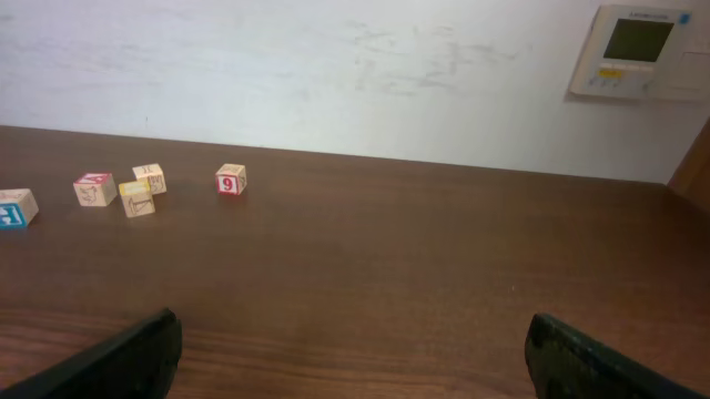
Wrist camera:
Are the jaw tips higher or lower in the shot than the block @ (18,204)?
lower
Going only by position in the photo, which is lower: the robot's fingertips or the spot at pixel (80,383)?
the spot at pixel (80,383)
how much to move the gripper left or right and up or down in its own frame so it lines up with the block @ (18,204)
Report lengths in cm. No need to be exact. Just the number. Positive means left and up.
35, -9
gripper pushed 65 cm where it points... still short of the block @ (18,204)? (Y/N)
N
